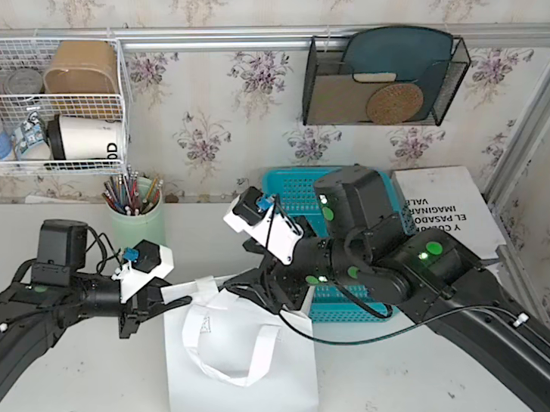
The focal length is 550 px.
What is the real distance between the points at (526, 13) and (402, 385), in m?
0.68
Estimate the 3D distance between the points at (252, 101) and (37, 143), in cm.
42.8
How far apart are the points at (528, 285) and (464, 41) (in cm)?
52.2
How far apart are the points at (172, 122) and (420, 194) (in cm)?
52.8
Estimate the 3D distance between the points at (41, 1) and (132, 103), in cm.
23.5
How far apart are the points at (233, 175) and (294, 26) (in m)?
0.35
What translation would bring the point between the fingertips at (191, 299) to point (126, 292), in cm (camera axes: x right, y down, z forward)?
-8.3, -1.5, -6.1
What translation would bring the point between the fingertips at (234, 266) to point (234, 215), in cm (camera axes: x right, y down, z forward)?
-0.4, -5.9, -10.2
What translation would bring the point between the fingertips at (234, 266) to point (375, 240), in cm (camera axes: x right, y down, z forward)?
13.4, -3.1, -16.9
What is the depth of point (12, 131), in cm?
96.1
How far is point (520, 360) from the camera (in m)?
0.46
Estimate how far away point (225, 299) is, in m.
0.70
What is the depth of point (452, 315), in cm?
48.5
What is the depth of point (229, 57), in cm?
103.1
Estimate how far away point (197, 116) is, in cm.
112.6
